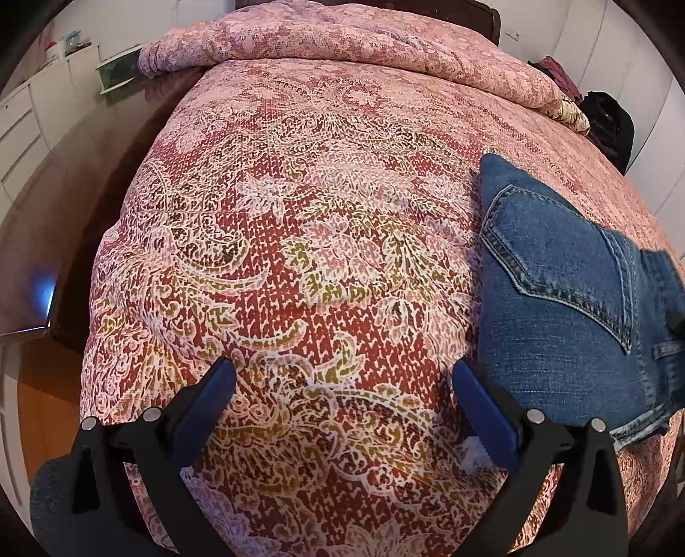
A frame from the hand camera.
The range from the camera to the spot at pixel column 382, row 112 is 282 millimeters.
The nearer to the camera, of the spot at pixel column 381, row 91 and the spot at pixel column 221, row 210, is the spot at pixel column 221, row 210.
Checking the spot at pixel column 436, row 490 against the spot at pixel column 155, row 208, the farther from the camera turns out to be the spot at pixel column 155, row 208.
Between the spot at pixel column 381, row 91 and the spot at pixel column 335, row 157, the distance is 248 millimeters.
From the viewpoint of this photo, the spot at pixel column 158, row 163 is 182 millimeters away.
